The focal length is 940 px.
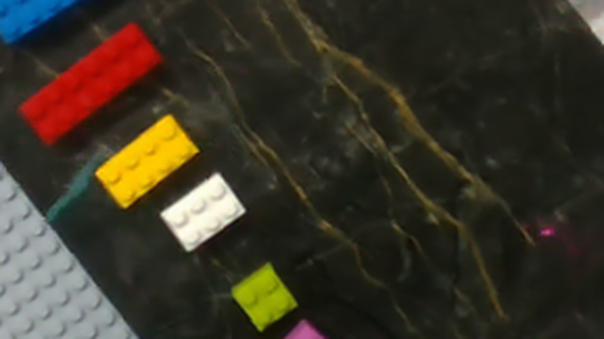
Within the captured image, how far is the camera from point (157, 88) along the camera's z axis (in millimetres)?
320

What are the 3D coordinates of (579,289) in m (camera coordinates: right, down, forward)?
(0.096, 0.042, 0.339)

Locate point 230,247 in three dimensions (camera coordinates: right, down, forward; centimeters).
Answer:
(-2.5, 2.7, 32.8)

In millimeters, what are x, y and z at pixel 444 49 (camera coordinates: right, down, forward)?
(48, -41, 327)

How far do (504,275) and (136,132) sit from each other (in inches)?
5.40

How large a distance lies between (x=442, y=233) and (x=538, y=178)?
3.8cm

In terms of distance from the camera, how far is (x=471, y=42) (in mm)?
328

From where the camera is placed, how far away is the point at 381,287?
33.3cm

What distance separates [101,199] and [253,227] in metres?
0.054

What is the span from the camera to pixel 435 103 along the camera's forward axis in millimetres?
329

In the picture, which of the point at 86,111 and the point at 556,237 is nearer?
the point at 86,111

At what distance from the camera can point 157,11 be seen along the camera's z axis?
0.317m

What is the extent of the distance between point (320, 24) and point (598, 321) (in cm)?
14.2

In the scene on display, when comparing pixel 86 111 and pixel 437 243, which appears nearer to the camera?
pixel 86 111

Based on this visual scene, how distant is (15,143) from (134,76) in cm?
4.8

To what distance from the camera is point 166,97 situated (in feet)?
1.051

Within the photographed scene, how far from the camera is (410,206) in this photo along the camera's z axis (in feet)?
1.087

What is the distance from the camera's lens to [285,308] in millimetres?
323

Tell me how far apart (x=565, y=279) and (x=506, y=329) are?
0.027m

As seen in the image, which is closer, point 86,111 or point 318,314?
point 86,111

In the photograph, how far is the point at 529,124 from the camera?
33.2cm
